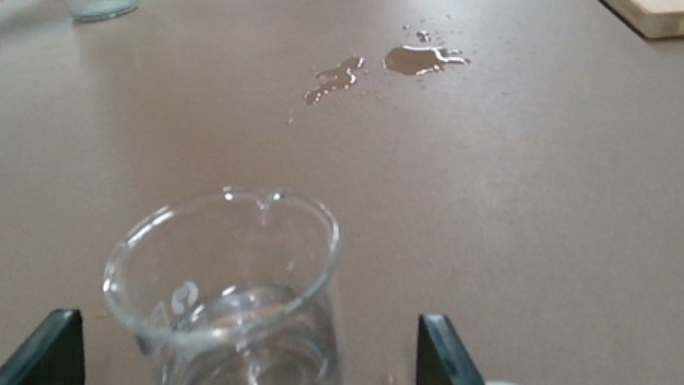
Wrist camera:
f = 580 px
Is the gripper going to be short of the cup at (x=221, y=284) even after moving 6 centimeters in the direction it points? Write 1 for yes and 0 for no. 0
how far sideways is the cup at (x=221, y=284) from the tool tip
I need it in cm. 1.4 centimeters left
